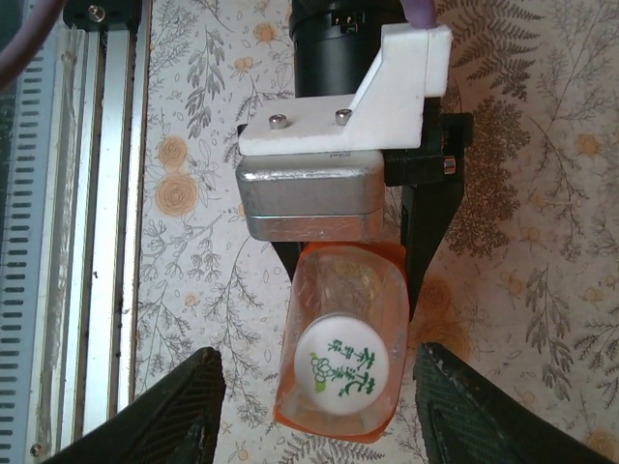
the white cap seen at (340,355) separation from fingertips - 2 cm
